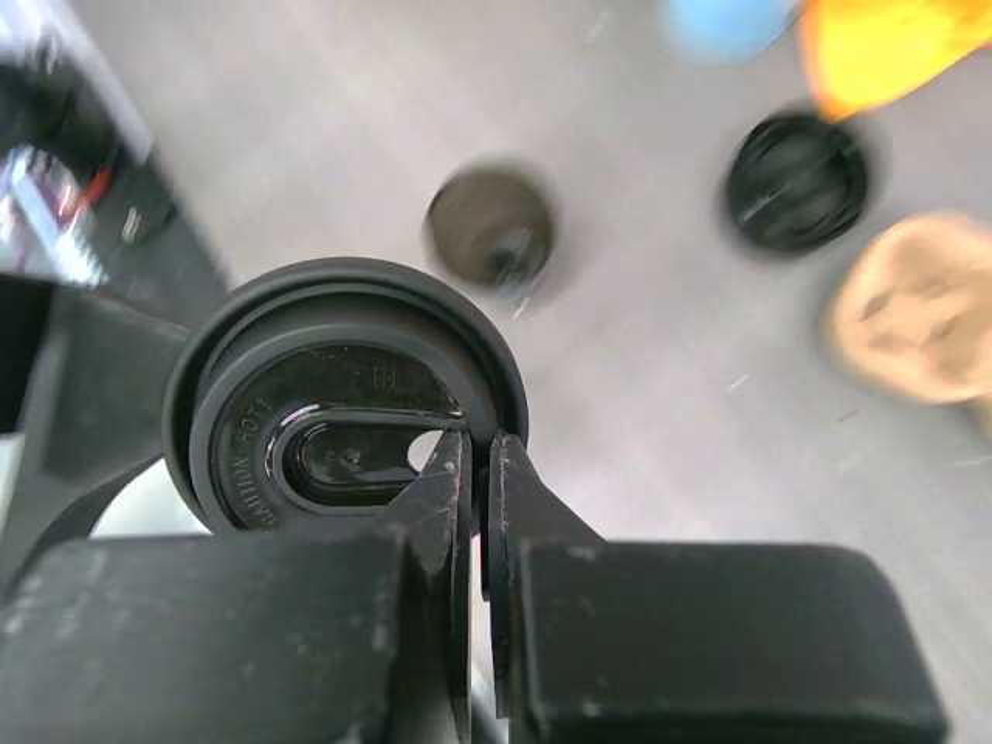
To fit around the cup at 490,230, the fingers should spread 8.6 cm.
Along the camera's viewing axis, the cup at 490,230 is 38.3 cm out.
From the viewpoint of this photo, the lid at 334,419 is 14.1 cm away.
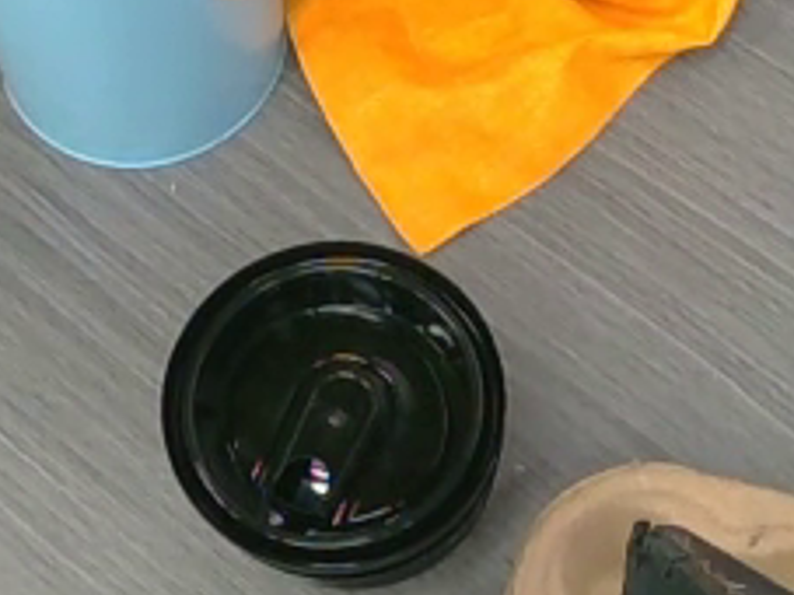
To fit around the takeout coffee at 334,411, the fingers should spread 9.0 cm.
Along the camera's viewing axis, the takeout coffee at 334,411 is 37.1 cm out.
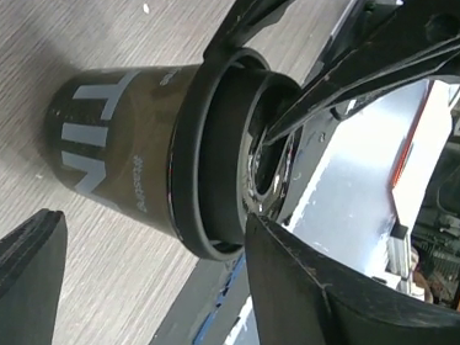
Along the camera's viewing axis, the cup at 127,159 is 19.2 cm out.
